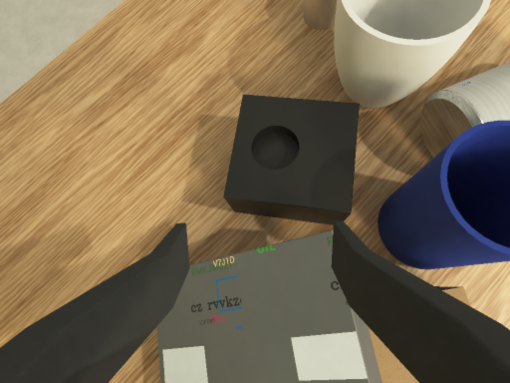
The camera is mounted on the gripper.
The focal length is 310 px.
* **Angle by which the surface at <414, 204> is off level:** 90°
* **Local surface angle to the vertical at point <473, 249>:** 0°
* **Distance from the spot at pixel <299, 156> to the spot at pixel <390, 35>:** 15.5 cm
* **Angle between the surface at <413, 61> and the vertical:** 2°
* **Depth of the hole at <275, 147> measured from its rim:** 1.2 cm
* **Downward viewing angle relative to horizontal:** 73°
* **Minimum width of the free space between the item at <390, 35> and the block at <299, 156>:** 1.8 cm
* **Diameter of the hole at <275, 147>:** 3.5 cm
